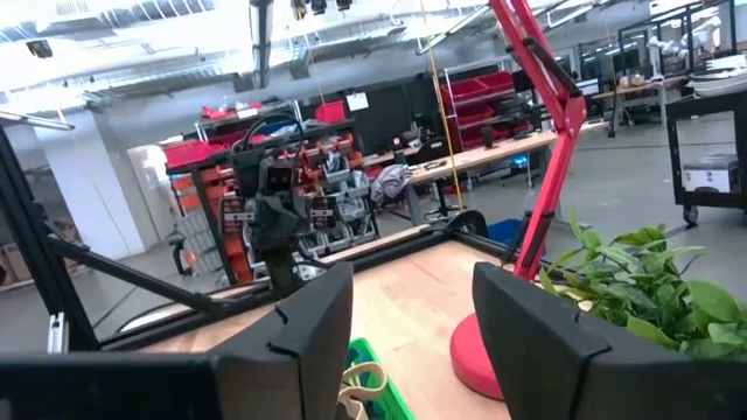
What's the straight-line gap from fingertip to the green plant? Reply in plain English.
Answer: The distance separating the green plant from the fingertips is 18.2 centimetres.
